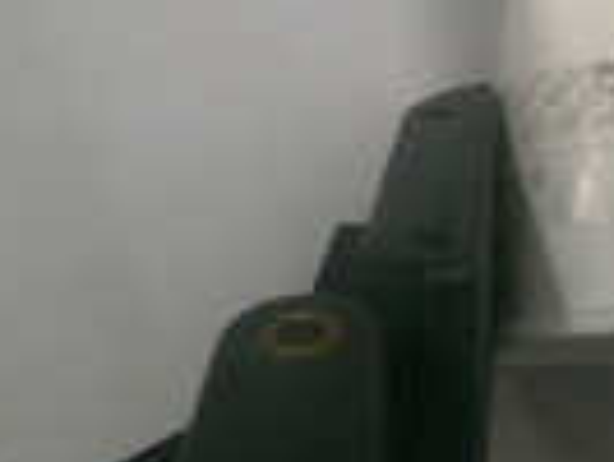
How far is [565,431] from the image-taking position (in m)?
0.107

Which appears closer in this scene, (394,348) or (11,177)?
(394,348)

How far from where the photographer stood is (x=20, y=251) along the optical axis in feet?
0.393

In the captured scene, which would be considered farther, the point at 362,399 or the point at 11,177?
the point at 11,177

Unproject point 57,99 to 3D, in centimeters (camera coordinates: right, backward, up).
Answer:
(-2.8, -12.3, 1.6)

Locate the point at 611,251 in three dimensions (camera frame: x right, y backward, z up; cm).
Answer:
(2.6, -8.5, -0.2)

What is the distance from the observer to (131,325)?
0.116 m

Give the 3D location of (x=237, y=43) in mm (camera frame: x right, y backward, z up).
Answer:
(-8, -121, 22)

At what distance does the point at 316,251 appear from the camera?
0.115 meters

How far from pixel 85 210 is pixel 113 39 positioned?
0.81 inches

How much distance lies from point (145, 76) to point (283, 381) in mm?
67

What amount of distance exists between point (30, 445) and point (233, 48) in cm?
4.8

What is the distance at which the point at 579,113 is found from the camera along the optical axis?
90 mm

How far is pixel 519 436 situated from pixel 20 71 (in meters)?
0.071

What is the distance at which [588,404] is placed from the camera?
108 millimetres

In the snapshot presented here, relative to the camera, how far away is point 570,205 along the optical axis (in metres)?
0.088

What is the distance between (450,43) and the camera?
0.118 meters

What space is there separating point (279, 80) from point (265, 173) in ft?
0.037

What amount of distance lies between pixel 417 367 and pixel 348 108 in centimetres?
5.4

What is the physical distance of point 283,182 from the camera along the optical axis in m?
0.117
